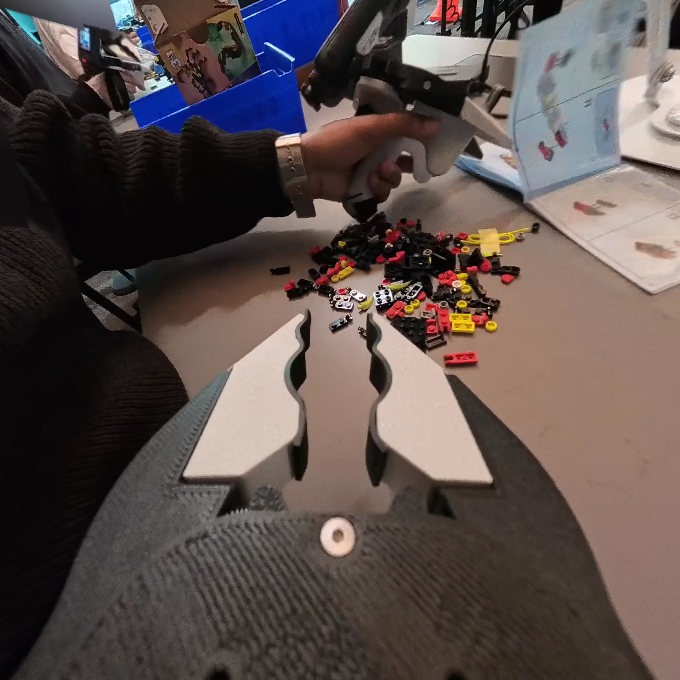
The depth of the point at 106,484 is seven inches.
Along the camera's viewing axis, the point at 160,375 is ten inches out.
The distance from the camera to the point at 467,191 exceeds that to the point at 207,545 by eleven inches.
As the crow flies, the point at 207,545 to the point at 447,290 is nine inches.
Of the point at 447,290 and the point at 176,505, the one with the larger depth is the point at 447,290.
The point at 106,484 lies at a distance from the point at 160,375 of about four inches.
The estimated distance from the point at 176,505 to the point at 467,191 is fifteen inches.
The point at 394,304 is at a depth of ten inches.
